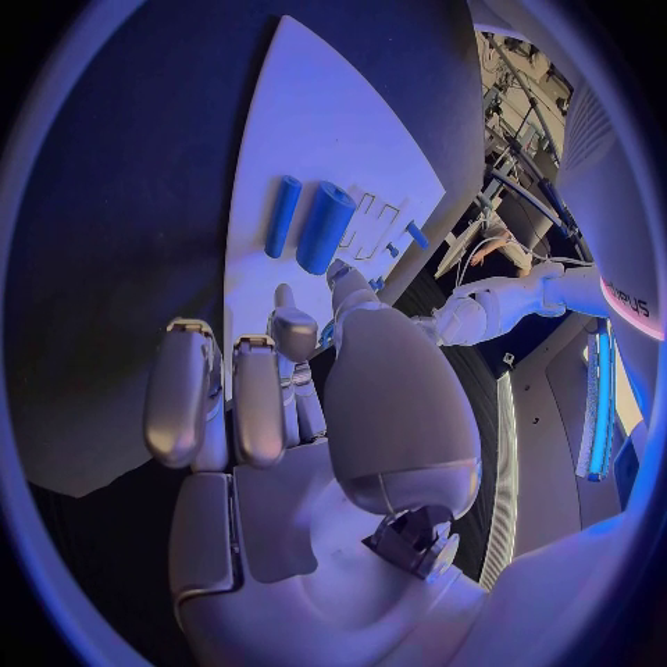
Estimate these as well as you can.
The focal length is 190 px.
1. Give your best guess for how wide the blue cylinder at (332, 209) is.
~1.2 inches
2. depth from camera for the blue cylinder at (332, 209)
~4.8 inches
